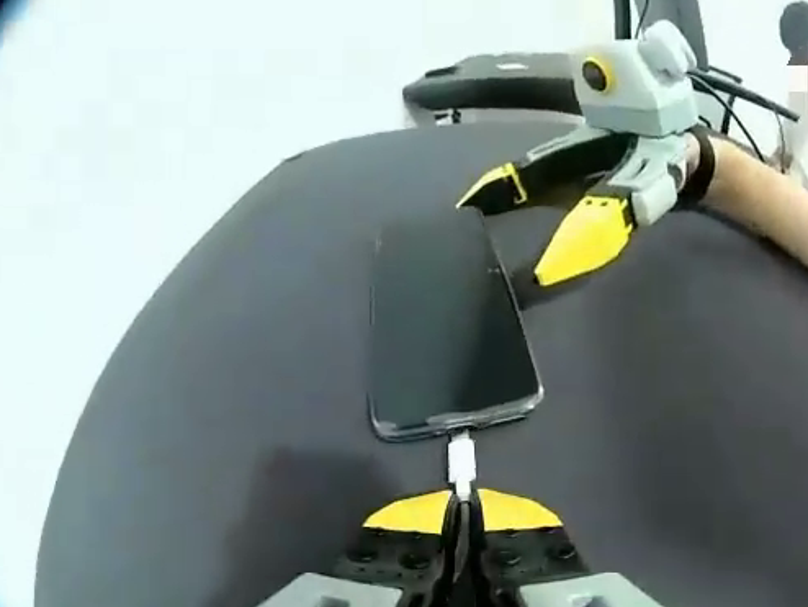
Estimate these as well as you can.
The phone seen at (x=453, y=365) is roughly 3.0 inches across.
